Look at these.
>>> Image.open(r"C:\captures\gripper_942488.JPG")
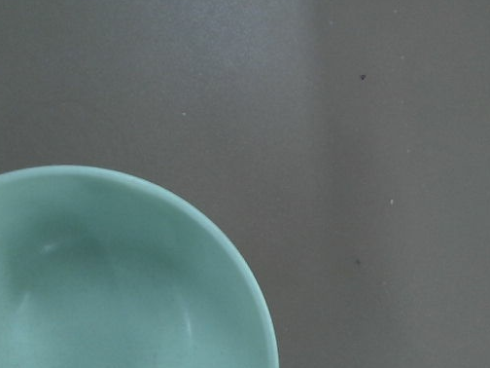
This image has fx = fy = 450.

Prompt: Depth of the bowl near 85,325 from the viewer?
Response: It's 7.3 in away.

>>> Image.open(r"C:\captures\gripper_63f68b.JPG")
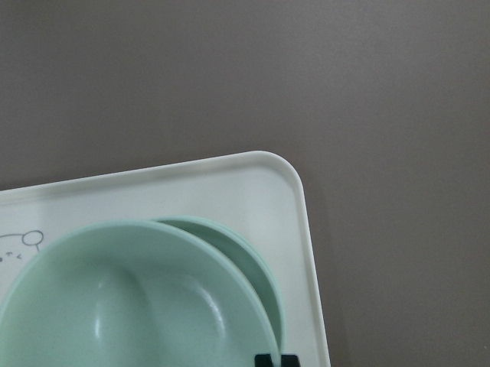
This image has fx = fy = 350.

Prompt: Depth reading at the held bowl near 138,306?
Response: 8.8 in.

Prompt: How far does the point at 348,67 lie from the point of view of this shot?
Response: About 10.9 in from the camera.

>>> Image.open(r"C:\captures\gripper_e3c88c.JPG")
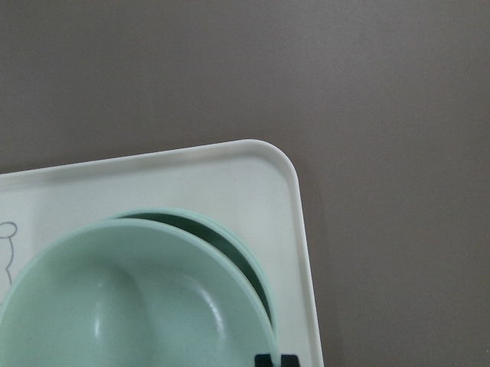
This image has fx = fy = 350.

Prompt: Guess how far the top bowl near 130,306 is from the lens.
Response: Depth: 8.7 in.

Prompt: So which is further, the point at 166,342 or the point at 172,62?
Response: I think the point at 172,62.

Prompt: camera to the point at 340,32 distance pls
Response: I'd estimate 10.3 in.

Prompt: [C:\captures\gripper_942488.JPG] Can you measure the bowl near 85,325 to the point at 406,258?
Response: Roughly 5.8 in in a straight line.

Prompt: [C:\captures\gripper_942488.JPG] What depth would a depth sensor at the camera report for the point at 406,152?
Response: The depth is 8.5 in.

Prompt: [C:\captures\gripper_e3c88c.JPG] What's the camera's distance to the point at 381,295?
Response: 9.8 in or so.

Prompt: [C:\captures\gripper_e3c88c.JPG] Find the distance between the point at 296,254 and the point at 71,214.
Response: approx 6.7 in

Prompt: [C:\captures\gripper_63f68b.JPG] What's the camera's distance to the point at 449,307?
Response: Somewhere near 10.2 in.

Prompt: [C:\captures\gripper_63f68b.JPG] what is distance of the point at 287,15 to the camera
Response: Its depth is about 11.3 in.

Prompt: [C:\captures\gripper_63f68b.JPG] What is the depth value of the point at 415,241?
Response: Looks like 10.4 in.

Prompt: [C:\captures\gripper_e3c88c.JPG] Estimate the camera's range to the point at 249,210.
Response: Roughly 10.1 in from the viewpoint.

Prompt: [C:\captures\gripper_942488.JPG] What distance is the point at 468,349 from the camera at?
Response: Looks like 8.3 in.

